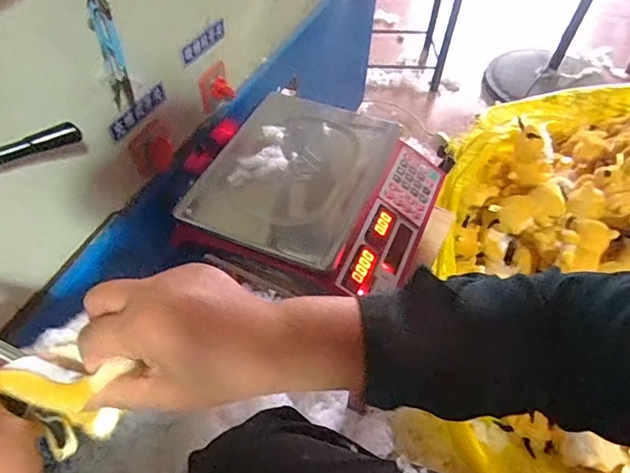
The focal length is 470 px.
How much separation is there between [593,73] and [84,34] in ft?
5.798

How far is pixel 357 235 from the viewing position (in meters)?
0.634

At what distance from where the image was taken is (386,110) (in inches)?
61.13

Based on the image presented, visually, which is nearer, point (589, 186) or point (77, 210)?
point (77, 210)

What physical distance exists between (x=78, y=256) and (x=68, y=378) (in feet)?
1.060

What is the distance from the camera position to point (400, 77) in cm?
168.2

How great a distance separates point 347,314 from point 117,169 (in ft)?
1.324

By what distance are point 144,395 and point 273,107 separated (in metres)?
0.572

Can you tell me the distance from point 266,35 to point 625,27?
194.0 centimetres

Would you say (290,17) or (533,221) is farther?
(533,221)

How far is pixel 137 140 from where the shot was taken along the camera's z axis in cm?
59.1

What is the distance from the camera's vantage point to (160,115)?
613 mm

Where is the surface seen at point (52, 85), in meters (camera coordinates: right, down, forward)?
(-0.257, -0.148, 0.466)

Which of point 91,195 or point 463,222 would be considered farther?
point 463,222

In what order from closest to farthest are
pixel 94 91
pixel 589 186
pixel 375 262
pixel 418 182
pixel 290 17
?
pixel 94 91 → pixel 375 262 → pixel 418 182 → pixel 290 17 → pixel 589 186

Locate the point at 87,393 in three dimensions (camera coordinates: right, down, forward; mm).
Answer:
(-130, 89, 271)

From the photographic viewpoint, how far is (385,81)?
1689mm

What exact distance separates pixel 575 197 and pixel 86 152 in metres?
0.949

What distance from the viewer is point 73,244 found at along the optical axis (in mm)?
543

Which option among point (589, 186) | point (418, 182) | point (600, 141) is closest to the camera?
point (418, 182)

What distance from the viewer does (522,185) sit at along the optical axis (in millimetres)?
1148

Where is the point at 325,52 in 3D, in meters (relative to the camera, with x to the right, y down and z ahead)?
(0.029, -0.517, 1.329)

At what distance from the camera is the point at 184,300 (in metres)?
0.267
